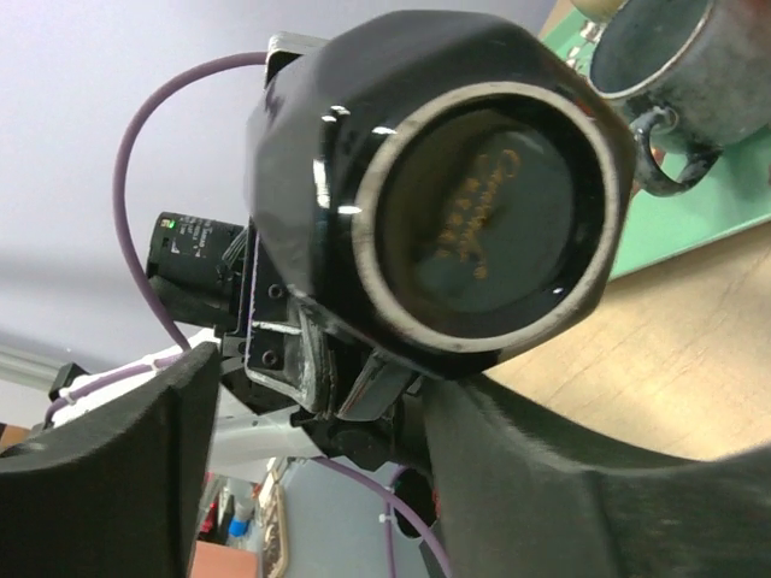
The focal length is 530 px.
Operator: Quick check: if the gripper pushes 10 inches straight ahead, do the fingertips go beyond the mug near 696,71?
Robot: Yes.
Operator: Would a 5 inches forward shift leave the gripper's fingertips beyond the green floral tray near 731,201?
Robot: No.
Operator: Which way — left or right — should the gripper slide to line up with the green floral tray near 731,201?
Robot: Right.
Operator: quick one: in the image, would the green floral tray near 731,201 go down or up to get to the mug near 696,71?
Robot: Up.
Operator: For horizontal centring in the photo, must the mug near 696,71 travel left or right?
Robot: Left.
